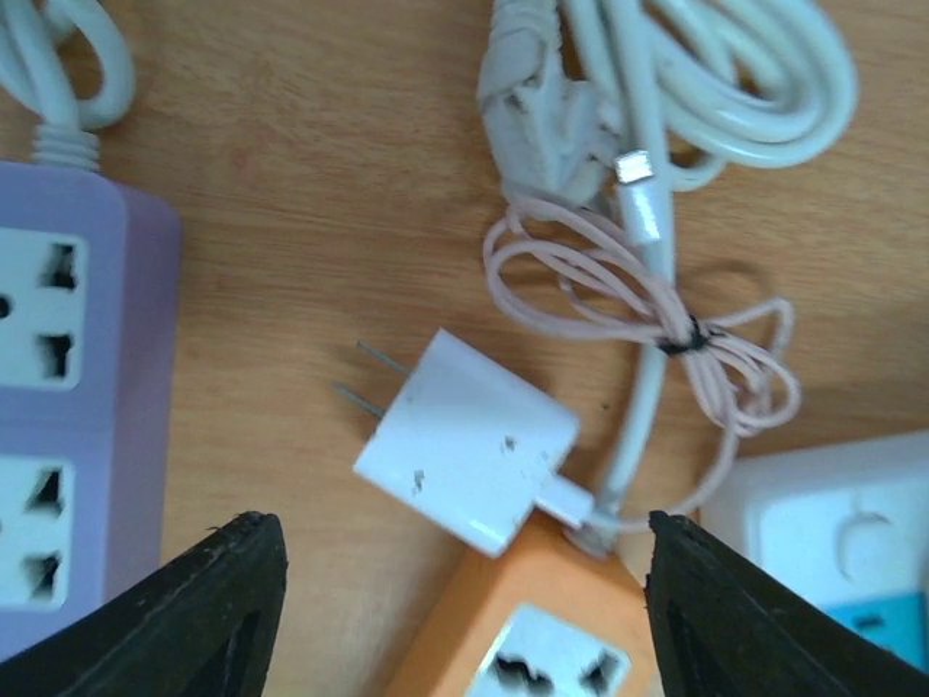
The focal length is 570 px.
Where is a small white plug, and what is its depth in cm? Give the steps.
Position in the image: (465, 443)
Edge pixels: (422, 513), (510, 373)
Size in pixels = √((510 - 422)² + (513 - 373)²) = 165 px
Physical size ≈ 4.0 cm
Distance = focal length · physical size / size in pixels = 570 · 4.0 / 165 = 13.8 cm
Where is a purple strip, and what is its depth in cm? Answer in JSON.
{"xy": [66, 436], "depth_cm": 12.3}
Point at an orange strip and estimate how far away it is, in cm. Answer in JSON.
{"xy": [545, 639], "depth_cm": 13.7}
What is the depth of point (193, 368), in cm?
15.4
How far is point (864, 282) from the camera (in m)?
0.173
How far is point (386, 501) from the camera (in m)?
0.162
